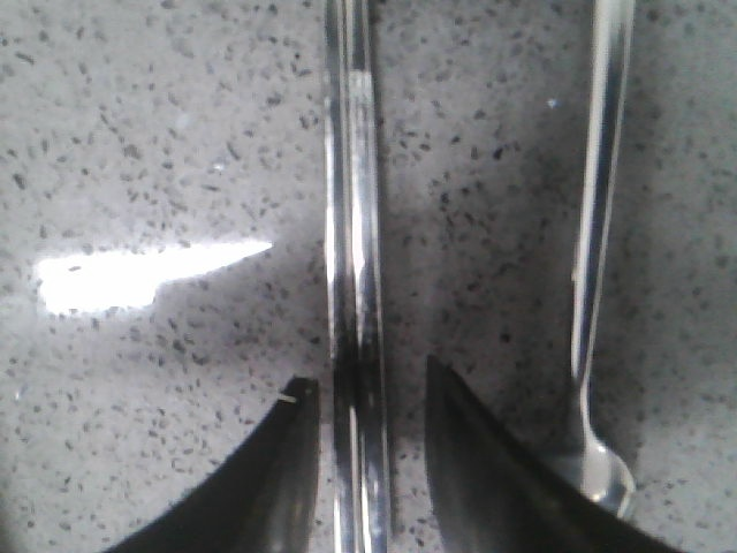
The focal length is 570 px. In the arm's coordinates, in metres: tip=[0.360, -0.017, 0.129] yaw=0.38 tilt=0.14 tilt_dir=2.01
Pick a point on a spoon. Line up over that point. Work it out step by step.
Spoon: pixel (582, 460)
Where the gripper would land: (379, 388)
Error right in the image ≈ 0.047 m
Error up in the image ≈ -0.020 m
Image right, in the arm's axes = (cos(yaw), sin(yaw)) = (cos(0.38), sin(0.38)) = (0.929, 0.371)
Image up, in the arm's axes = (-sin(yaw), cos(yaw)) = (-0.371, 0.929)
Move = error right * image right + error up * image up = 0.047 * (0.929, 0.371) + (-0.020) * (-0.371, 0.929) = (0.051, -0.001) m
Target = tip + move = (0.360, -0.017) + (0.051, -0.001) = (0.411, -0.018) m
Length of the move = sqrt(0.051^2 + (-0.001)^2) = 0.051 m
Lined up already (within 0.02 m)? 0.051 >= 0.02, so no
